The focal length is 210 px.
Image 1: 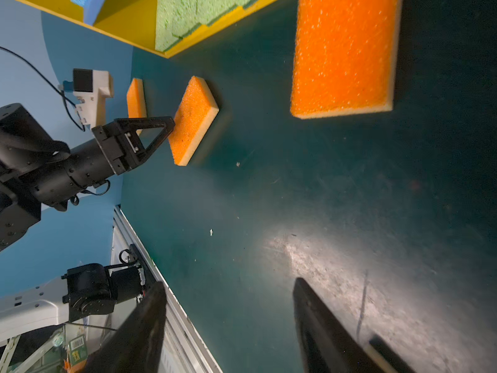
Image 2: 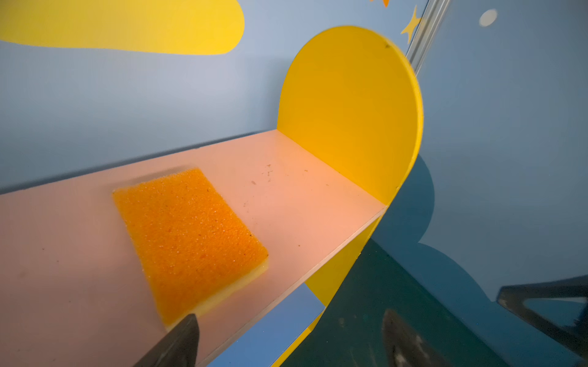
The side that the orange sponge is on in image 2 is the left.
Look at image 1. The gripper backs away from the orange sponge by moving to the left.
